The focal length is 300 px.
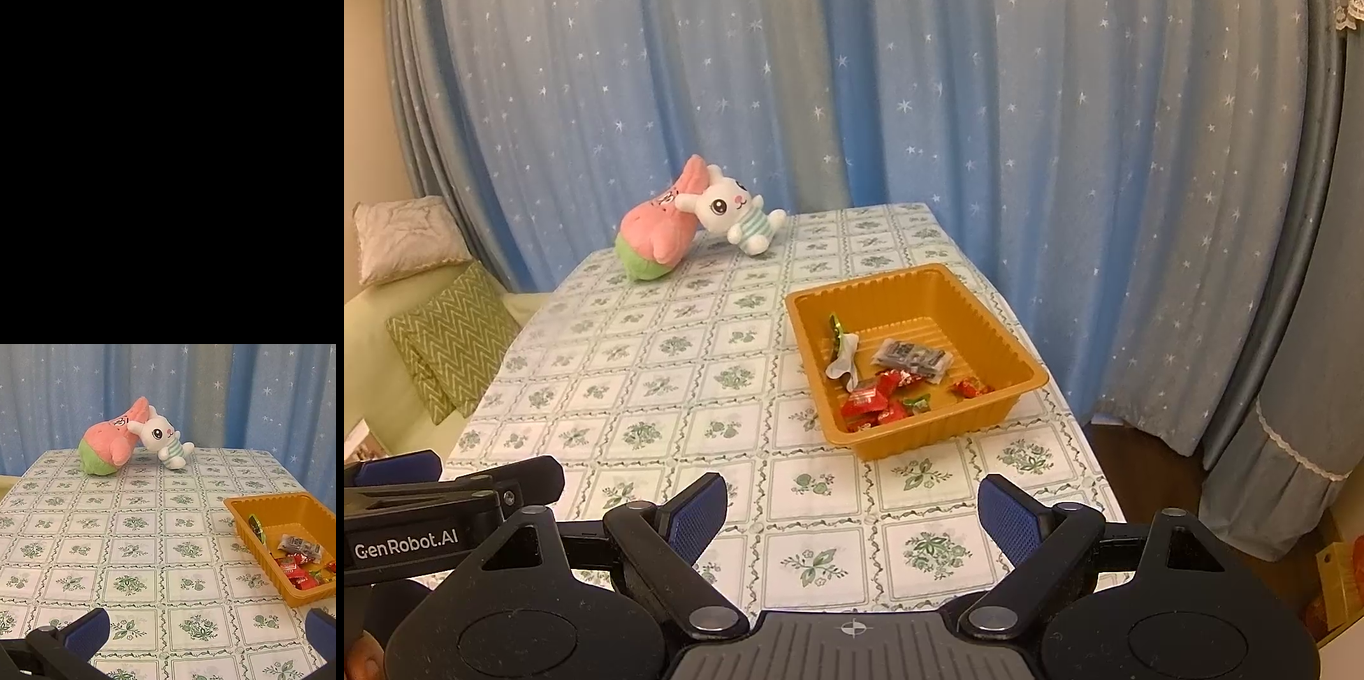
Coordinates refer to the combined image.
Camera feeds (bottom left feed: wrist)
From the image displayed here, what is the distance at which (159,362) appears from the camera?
957 mm

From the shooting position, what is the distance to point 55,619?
0.395m

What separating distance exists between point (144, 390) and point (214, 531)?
2.170ft

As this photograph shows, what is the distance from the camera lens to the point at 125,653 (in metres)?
0.353

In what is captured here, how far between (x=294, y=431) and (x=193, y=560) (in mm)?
753

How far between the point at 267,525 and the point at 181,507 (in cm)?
19.0

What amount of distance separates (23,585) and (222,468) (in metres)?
0.606

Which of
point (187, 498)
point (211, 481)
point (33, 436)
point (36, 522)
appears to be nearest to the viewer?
point (36, 522)

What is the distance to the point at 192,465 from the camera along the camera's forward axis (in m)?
0.848

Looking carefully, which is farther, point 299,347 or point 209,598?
point 299,347

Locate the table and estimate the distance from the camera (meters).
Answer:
(136, 541), 0.554 meters

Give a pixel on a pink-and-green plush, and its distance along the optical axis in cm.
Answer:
(108, 449), 72.7 cm

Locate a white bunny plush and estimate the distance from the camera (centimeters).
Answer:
(164,439), 77.7 centimeters

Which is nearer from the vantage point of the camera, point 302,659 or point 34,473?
point 302,659

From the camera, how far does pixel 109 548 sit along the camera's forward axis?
53.8 centimetres

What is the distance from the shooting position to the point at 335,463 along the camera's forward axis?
3.261ft

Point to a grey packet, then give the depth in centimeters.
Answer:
(300, 546), 50.8 centimeters

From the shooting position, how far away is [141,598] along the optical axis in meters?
0.438

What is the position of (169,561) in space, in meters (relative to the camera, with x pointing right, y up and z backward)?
(0.002, -0.084, -0.507)

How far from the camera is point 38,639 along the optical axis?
0.084 metres

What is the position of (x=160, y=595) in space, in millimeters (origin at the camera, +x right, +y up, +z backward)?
(-13, -125, -441)
